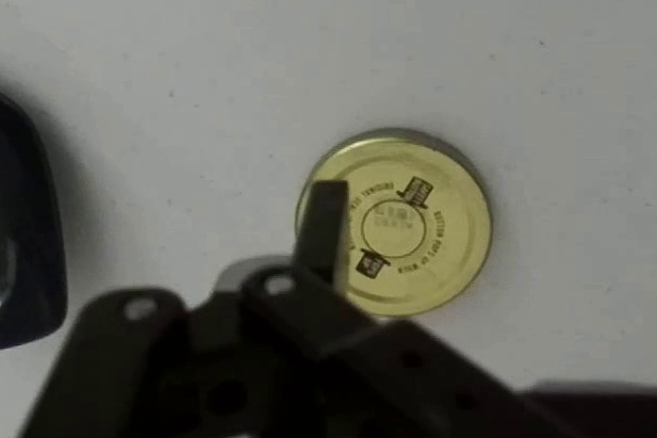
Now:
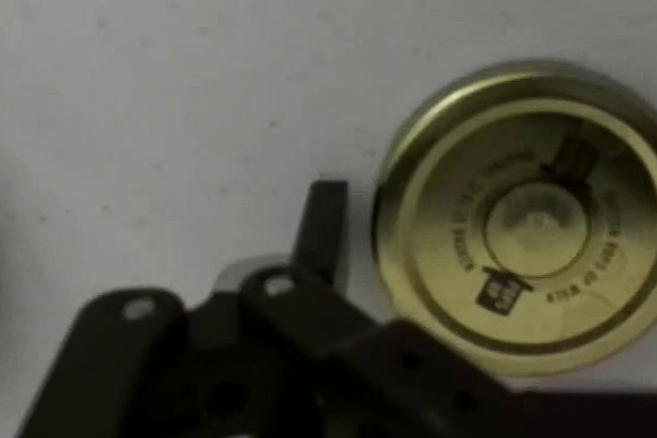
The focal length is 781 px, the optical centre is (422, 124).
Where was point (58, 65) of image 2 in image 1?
[146, 116]
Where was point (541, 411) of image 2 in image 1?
on the gripper
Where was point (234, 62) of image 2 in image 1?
[250, 119]
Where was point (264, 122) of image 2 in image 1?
[267, 154]
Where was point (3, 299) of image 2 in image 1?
[107, 252]
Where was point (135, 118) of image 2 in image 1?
[190, 149]
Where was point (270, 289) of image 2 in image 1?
on the gripper
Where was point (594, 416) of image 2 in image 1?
on the gripper
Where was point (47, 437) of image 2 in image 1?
on the gripper
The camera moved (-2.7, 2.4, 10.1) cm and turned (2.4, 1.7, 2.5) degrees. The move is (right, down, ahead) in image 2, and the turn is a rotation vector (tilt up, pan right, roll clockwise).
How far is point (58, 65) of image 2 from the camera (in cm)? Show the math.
Same point in image 1: (146, 116)
Lens distortion: small
Without the rotation = (146, 116) rotated by (-2.4, -1.7, -2.5) degrees = (120, 162)
Shift in y = 162 − 65 = 97 px
Pixels from centre = 162 − 124 = 38 px
Depth = (focal length × move down − pixels from centre × move ahead) ÷ shift = (781 × 2.4 − 38 × 10.1) ÷ 97 = (1874.4 − 383.8) ÷ 97 = 1490.6 ÷ 97 = 15.4 cm
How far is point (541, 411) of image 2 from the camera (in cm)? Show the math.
Same point in image 1: it moves with the camera, so can't triangulate
Depth ≈ 8.4 cm
